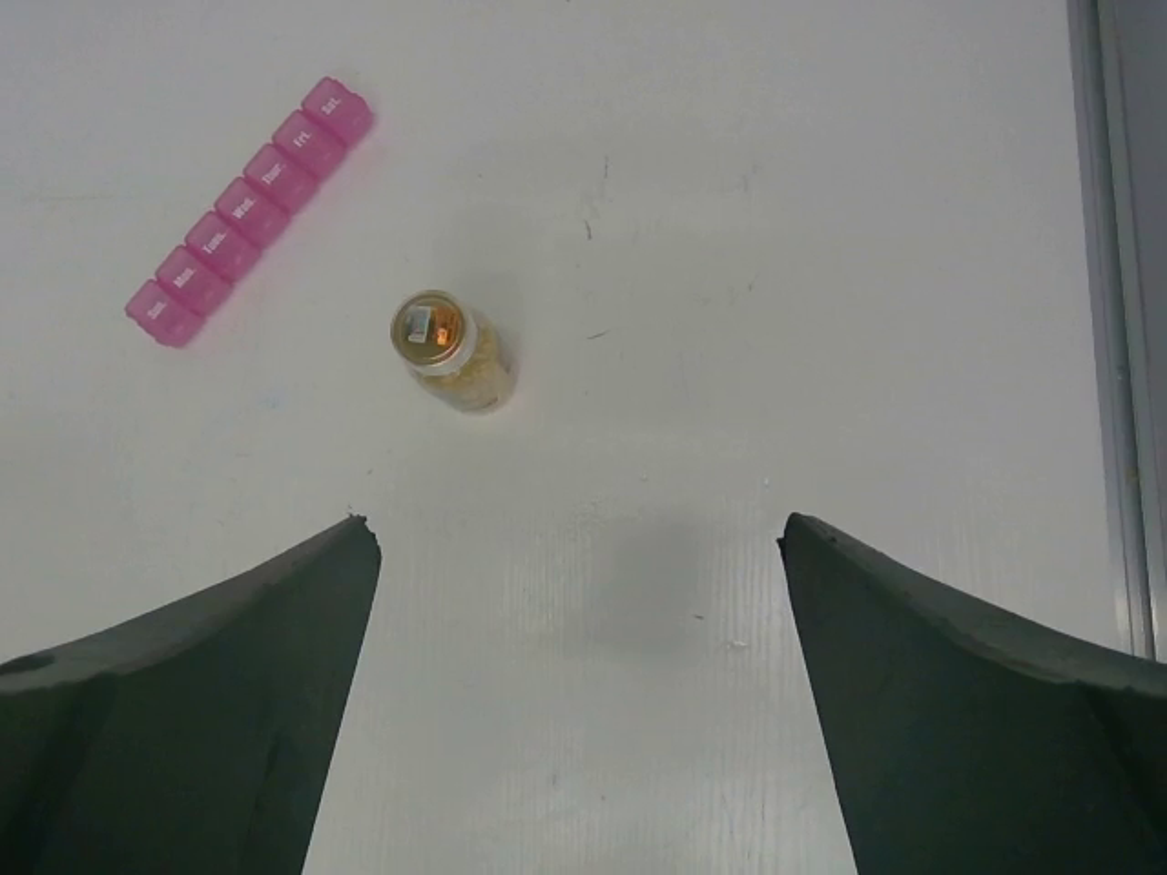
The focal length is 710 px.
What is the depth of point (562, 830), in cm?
38.9
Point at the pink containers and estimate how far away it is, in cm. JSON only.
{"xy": [247, 210], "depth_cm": 44.4}
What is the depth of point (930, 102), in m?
0.430
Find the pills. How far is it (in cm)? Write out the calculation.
Location: (478, 380)
Opposite edges: (426, 389), (480, 317)
Size in pixels = √((480 - 426)² + (389 - 317)²) = 90 px
Real size ≈ 4.6 cm
Distance from the camera = focal length × real size / size in pixels = 710 × 4.6 / 90 = 36.3 cm
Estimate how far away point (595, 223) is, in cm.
44.2
